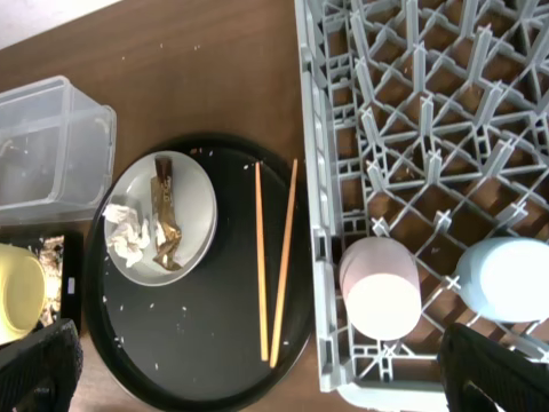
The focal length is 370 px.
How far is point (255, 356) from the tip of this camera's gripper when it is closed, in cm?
37.2

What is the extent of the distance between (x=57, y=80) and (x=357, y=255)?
0.47m

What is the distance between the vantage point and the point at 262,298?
44.2cm

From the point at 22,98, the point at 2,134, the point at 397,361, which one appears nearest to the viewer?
the point at 397,361

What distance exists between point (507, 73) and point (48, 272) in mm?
682

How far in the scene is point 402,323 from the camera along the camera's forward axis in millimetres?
301

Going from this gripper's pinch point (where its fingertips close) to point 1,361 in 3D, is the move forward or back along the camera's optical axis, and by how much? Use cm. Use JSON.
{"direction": "back", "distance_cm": 2.7}

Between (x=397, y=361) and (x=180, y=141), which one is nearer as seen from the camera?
(x=397, y=361)

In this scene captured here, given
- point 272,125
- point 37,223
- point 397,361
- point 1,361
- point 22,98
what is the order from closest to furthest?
point 1,361 → point 397,361 → point 272,125 → point 22,98 → point 37,223

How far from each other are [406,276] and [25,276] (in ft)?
1.30

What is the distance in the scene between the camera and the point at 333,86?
0.46m

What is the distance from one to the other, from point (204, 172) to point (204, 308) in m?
0.18

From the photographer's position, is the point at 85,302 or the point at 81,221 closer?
the point at 85,302

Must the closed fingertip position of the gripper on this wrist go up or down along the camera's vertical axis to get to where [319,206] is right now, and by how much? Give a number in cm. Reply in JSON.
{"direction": "up", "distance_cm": 3.4}

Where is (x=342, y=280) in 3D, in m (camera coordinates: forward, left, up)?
(0.346, -0.062, -0.069)

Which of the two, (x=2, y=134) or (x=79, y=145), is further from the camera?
(x=2, y=134)

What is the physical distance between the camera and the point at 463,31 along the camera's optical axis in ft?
1.35

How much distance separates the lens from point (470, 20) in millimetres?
395

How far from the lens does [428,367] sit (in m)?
0.37

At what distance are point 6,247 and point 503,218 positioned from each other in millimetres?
509

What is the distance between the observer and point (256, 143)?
47.4 cm

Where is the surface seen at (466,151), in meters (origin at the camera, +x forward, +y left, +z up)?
(0.388, -0.195, 0.056)

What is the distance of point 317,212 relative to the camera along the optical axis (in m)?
0.34

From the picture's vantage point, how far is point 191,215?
505 mm

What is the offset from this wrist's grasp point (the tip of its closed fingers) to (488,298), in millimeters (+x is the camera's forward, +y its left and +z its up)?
(194, -168, -35)

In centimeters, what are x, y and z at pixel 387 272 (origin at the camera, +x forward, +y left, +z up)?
(30.2, -9.0, -5.4)

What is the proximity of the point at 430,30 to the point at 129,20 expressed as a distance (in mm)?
498
